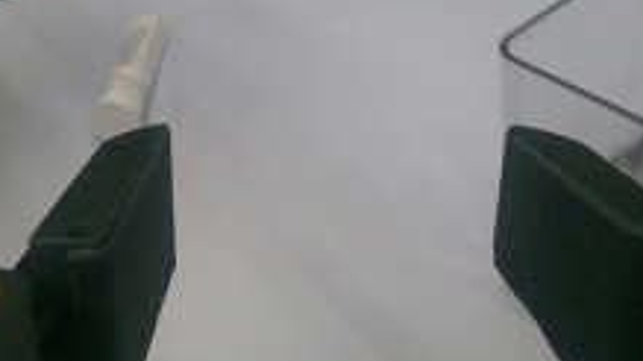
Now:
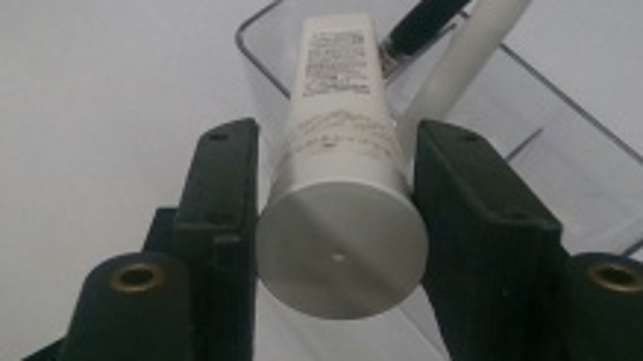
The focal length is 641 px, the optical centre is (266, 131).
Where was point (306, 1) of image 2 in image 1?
[584, 18]
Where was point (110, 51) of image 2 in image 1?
[293, 171]
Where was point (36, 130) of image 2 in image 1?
[209, 255]
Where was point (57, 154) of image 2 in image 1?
[233, 280]
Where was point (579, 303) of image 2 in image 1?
on the gripper
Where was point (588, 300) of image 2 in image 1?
on the gripper
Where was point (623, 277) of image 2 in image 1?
on the gripper
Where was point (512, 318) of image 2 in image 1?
on the gripper
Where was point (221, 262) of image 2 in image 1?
on the gripper
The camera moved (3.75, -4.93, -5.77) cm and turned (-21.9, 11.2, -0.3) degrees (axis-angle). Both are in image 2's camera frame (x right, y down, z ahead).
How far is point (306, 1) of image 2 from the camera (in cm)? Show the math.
Match in image 1: (584, 18)
Lens distortion: small
Corrected for the turn = (584, 18) rotated by (21.9, -11.2, 0.3) degrees = (475, -245)
Disparity in y = -245 − 1 = -246 px
Pixels from centre = -245 − 131 = -376 px
Depth = (focal length × move down − pixels from centre × move ahead) / disparity = (641 × (-4.93) − (-376) × (-5.77)) / (-246) = (-3160.13 − 2169.52) / (-246) = -5329.65 / (-246) = 21.7 cm
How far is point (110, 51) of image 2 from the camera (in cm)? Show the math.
Match in image 1: (293, 171)
Lens distortion: small
Corrected for the turn = (293, 171) rotated by (21.9, -11.2, 0.3) degrees = (164, -83)
Disparity in y = -83 − 51 = -134 px
Pixels from centre = -83 − 131 = -214 px
Depth = (focal length × move down − pixels from centre × move ahead) / disparity = (641 × (-4.93) − (-214) × (-5.77)) / (-134) = (-3160.13 − 1234.78) / (-134) = -4394.91 / (-134) = 32.8 cm
